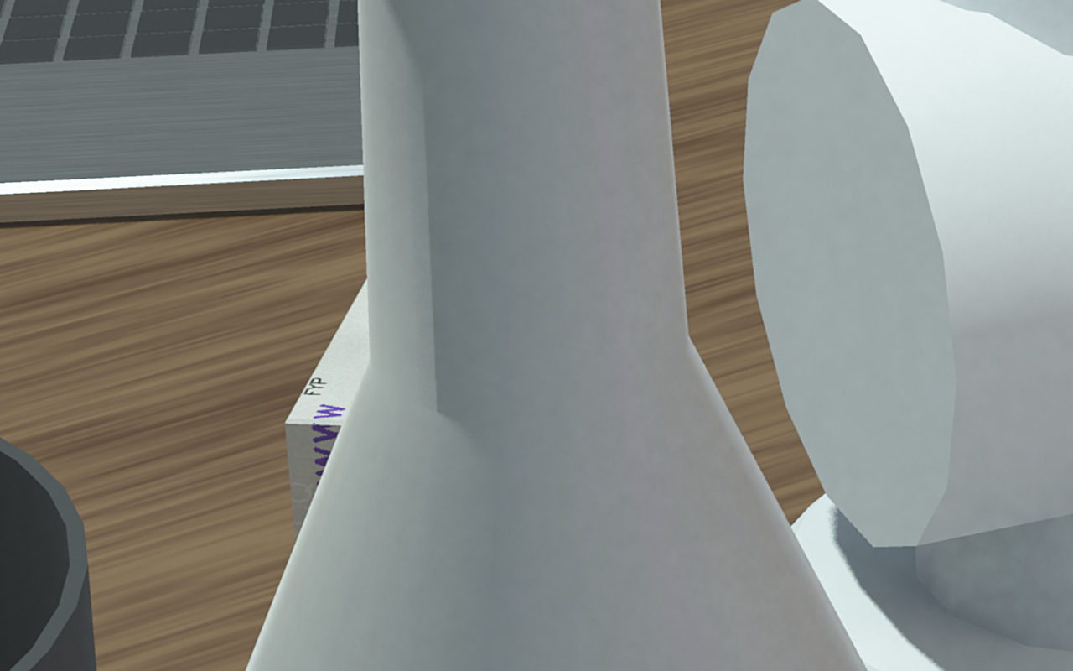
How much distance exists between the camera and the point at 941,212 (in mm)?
694

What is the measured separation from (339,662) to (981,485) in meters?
0.328

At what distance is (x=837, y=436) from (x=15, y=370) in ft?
0.925

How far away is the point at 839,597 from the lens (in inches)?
30.59

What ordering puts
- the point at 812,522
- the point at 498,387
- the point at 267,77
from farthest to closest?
1. the point at 267,77
2. the point at 812,522
3. the point at 498,387

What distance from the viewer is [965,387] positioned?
698 millimetres

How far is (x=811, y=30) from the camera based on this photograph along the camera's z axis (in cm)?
73.6

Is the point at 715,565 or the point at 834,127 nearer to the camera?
the point at 715,565

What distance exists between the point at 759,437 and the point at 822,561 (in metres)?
0.133

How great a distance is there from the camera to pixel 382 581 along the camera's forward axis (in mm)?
397

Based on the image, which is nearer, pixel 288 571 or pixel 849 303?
pixel 288 571

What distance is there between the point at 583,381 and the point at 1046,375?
32.3 centimetres

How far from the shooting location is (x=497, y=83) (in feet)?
1.240

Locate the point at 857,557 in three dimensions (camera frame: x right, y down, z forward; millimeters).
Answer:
(63, 43, 791)

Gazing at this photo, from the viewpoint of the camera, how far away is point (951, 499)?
2.348 ft

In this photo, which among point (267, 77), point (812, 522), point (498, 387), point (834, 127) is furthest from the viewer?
point (267, 77)

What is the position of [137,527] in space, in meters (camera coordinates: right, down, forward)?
(-0.088, 0.043, 0.897)

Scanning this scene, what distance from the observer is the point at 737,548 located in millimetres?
401

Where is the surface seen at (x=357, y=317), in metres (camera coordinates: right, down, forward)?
(-0.040, -0.004, 0.903)

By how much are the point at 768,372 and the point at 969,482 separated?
24.2 centimetres

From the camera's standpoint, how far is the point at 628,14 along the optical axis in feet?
1.251

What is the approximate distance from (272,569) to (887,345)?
19.7 cm

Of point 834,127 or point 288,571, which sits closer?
point 288,571
